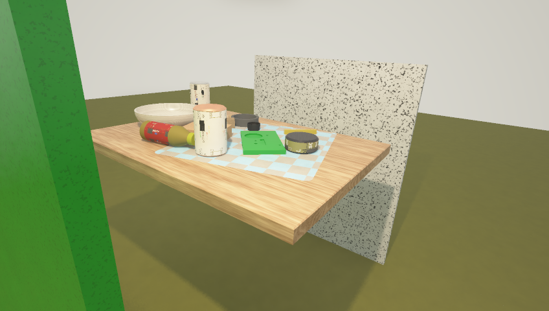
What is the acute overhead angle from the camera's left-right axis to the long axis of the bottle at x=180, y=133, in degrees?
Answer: 24
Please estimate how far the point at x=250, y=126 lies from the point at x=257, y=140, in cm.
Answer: 13.1
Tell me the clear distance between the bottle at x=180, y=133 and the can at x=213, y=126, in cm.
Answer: 0.7
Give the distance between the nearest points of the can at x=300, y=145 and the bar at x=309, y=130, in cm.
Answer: 9.3
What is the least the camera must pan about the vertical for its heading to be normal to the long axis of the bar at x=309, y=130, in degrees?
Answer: 10
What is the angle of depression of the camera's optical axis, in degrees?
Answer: 20
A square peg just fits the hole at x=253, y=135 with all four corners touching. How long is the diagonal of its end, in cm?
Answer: 5.0
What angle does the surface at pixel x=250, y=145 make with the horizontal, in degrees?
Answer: 0
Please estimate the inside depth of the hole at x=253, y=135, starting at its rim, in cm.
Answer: 0.4
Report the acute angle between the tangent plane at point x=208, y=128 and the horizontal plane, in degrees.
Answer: 90
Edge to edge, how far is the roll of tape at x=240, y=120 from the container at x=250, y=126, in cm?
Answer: 1.4
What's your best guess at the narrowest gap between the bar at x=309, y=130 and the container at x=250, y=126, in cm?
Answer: 7.7
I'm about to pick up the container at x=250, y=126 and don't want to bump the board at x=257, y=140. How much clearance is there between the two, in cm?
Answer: 3.5
